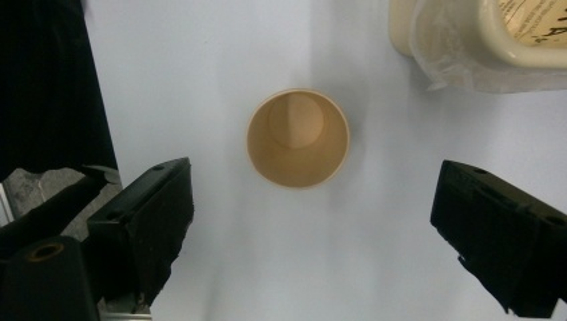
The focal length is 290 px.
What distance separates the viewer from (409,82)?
26.3 centimetres

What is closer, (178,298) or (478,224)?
(478,224)

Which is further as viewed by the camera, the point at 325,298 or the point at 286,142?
the point at 325,298

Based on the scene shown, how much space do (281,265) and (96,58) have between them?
0.925ft

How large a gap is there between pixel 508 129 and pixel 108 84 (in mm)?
381

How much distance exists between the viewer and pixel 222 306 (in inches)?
13.93

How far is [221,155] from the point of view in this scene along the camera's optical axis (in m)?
0.293

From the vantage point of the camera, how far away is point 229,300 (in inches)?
13.79

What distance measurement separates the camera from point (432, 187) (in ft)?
0.959

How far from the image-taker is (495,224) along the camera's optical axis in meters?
0.064

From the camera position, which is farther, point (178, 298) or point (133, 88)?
point (178, 298)

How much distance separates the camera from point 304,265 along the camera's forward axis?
0.329m

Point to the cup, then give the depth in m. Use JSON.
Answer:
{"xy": [298, 138], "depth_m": 0.282}

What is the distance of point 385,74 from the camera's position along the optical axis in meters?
0.261

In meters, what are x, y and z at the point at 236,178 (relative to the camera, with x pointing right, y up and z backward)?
(-0.048, -0.019, -0.300)

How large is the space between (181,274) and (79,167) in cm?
18.4

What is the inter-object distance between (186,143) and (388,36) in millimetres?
213

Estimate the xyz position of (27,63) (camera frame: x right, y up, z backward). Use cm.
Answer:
(-23.1, 8.7, -26.1)
